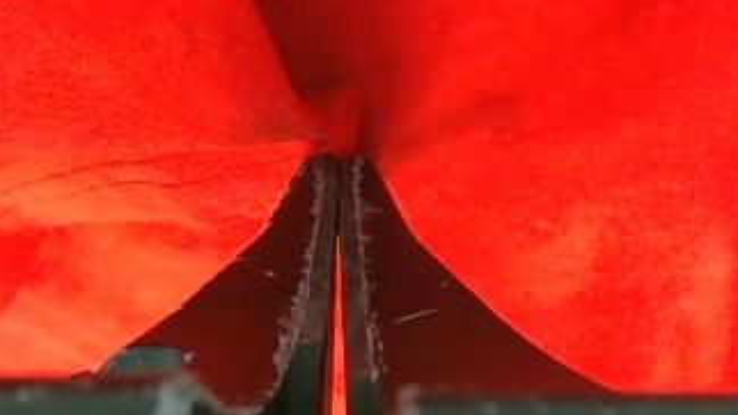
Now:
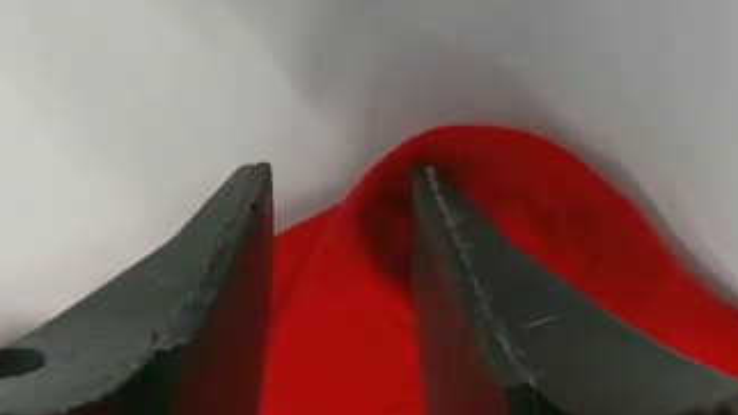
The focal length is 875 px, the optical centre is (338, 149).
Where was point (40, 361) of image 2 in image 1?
on the gripper
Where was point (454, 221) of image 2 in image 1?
moved
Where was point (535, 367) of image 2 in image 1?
on the gripper
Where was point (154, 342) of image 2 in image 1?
on the gripper
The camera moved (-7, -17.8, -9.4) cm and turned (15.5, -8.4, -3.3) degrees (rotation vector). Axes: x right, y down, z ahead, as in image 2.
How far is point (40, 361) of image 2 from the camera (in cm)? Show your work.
Same point in image 1: it moves with the camera, so can't triangulate
Depth ≈ 7.5 cm
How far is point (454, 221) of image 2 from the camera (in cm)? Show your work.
Same point in image 1: it moved, so can't triangulate
Depth ≈ 12.4 cm
